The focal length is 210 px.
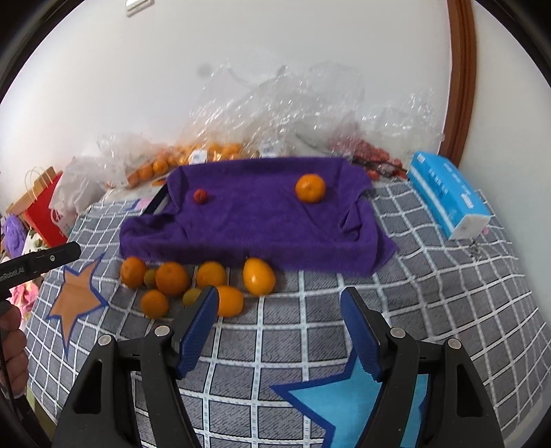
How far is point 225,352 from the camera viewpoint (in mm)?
173

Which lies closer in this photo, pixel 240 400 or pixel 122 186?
pixel 240 400

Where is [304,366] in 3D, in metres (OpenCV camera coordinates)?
(0.023, 0.116, 0.160)

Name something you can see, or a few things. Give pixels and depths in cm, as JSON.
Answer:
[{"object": "deep purple towel", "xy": [262, 221], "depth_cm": 29.1}, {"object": "tissue pack", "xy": [448, 196], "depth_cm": 22.7}, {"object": "light blue star", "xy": [348, 407], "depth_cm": 12.5}, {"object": "small red fruit", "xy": [200, 195], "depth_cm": 32.1}, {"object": "grey blanket", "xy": [310, 331], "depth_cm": 18.4}]

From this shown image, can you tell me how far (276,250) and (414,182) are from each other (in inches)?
10.84

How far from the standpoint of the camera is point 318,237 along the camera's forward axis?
0.257 metres

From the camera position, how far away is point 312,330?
0.605ft

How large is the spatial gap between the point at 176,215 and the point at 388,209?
332 mm

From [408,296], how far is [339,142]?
0.923 feet

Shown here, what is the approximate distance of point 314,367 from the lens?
0.159 metres

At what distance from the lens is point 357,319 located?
8.5cm

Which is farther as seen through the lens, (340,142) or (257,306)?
(340,142)

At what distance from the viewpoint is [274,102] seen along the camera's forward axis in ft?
1.137

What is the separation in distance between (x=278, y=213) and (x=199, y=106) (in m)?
0.299

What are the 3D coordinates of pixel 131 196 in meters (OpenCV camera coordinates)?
(-0.335, -0.086, 0.390)

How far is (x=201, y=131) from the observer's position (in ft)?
1.316

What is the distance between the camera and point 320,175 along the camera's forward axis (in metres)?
0.350

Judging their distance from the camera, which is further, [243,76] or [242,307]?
[243,76]
